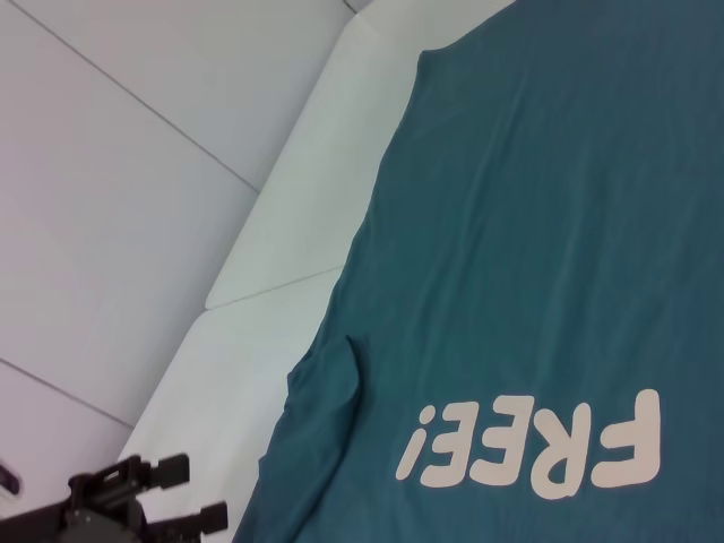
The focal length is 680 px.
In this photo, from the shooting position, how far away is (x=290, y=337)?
2.181ft

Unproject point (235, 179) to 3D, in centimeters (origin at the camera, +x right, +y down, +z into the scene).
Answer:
(-19.7, -14.2, 101.8)

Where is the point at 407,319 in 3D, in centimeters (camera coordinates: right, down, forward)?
(3.0, 3.5, 52.4)

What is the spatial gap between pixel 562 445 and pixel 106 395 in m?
0.68

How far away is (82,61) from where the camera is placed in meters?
0.90

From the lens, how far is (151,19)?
960mm

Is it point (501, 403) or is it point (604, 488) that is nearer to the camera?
point (604, 488)

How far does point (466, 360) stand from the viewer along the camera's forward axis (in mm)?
446

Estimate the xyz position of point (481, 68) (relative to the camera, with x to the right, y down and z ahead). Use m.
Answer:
(0.111, -0.204, 0.681)

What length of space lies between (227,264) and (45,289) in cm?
22.6

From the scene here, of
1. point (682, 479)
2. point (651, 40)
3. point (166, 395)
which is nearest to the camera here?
point (682, 479)

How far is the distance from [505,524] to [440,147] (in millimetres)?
387

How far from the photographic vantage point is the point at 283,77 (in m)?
1.08

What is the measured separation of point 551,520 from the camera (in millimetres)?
332

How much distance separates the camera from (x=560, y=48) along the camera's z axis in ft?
1.92

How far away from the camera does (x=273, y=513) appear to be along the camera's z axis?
50.6cm

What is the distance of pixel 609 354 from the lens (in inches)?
14.21

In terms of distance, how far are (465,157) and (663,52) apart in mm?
180

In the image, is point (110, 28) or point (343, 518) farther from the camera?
point (110, 28)

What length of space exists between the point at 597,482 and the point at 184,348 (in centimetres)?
65.4

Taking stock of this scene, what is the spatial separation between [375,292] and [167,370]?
410 millimetres

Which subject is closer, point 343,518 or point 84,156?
point 343,518

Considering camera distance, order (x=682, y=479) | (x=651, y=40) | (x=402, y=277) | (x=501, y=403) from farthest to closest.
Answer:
(x=402, y=277) → (x=651, y=40) → (x=501, y=403) → (x=682, y=479)
